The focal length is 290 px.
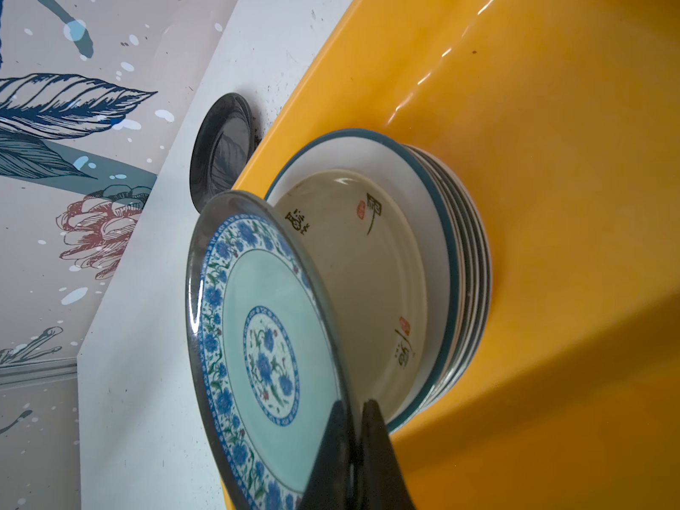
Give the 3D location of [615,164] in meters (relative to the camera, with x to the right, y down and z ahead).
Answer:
(0.139, -0.043, 0.136)

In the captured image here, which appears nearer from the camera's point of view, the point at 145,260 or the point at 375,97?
the point at 375,97

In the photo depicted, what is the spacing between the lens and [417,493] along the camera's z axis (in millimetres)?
176

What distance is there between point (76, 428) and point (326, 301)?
1032mm

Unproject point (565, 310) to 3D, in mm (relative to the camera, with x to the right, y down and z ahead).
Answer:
(119, 27, 144)

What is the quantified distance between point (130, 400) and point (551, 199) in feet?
2.21

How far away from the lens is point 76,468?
732mm

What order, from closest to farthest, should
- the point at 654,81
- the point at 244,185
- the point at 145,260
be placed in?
the point at 654,81, the point at 244,185, the point at 145,260

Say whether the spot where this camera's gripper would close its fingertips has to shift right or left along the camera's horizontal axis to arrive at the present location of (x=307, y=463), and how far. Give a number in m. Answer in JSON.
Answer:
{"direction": "left", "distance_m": 0.018}

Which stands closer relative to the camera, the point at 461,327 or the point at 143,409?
the point at 461,327

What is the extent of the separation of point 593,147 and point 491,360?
121 mm

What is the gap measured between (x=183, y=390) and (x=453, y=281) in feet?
1.38

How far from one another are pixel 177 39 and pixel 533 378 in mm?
586

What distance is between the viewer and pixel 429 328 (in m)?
0.13

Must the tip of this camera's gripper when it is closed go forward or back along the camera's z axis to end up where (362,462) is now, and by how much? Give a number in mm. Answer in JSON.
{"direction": "back", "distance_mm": 19}

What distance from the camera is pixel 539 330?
0.493 ft

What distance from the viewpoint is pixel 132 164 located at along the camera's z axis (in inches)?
21.39

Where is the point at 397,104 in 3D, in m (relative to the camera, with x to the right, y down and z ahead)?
(0.045, -0.108, 0.216)

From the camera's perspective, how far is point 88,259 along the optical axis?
643mm

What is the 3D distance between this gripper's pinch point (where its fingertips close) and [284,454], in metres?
0.07

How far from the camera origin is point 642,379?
0.401ft

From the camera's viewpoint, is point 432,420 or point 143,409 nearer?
point 432,420

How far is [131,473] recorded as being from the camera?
0.50m

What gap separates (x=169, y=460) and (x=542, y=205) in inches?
20.76

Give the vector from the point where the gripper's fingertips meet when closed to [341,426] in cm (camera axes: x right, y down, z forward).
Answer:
(-0.4, -0.4, -1.5)

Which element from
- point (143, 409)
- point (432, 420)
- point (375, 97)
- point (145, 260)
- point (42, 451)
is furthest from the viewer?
point (42, 451)

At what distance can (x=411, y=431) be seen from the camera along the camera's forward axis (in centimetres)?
19.2
